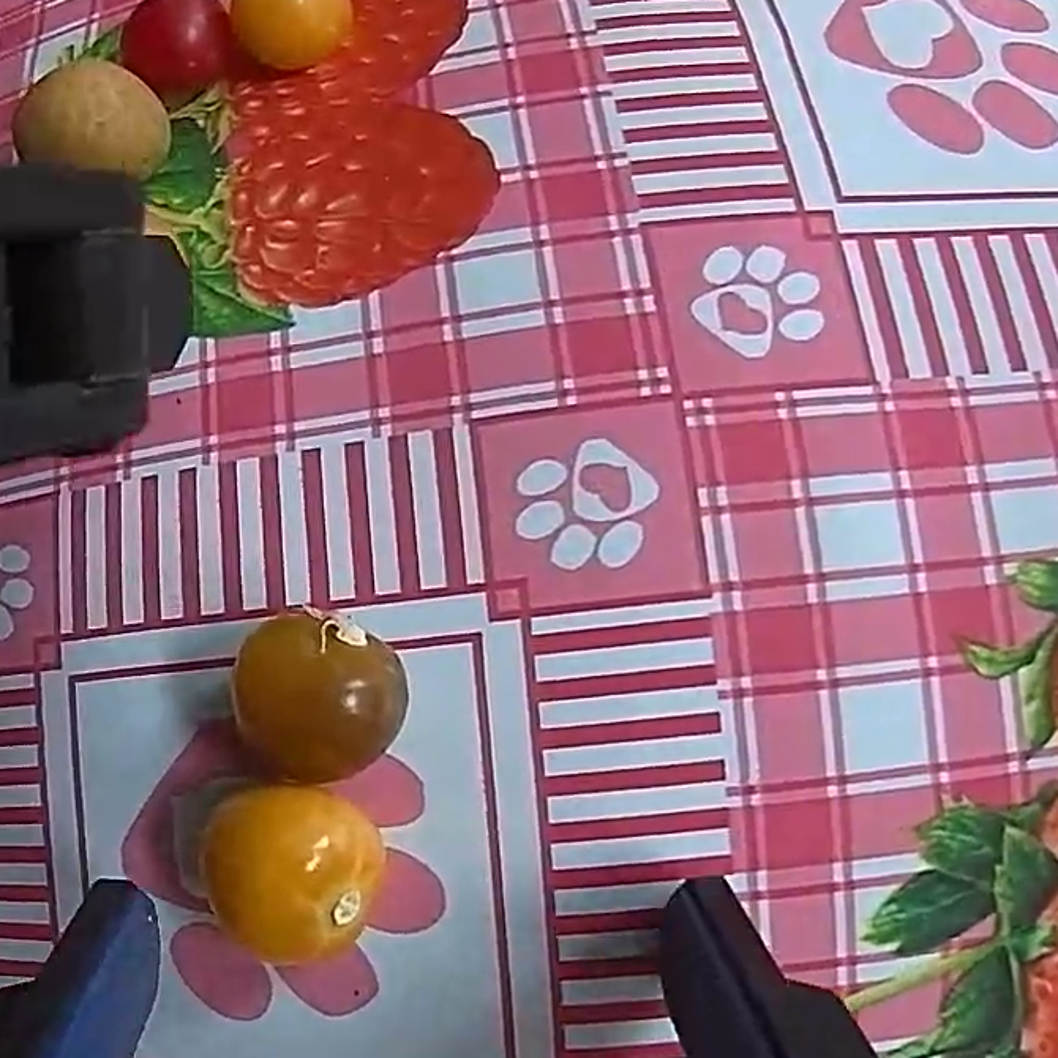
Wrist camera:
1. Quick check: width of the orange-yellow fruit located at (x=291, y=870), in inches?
Probably around 0.9 inches.
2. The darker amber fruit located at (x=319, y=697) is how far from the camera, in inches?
It's about 4.7 inches away.
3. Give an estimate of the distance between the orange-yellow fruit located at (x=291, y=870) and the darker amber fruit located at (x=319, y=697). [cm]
The distance is about 2.2 centimetres.
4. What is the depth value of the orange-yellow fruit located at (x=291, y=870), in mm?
Its depth is about 117 millimetres.
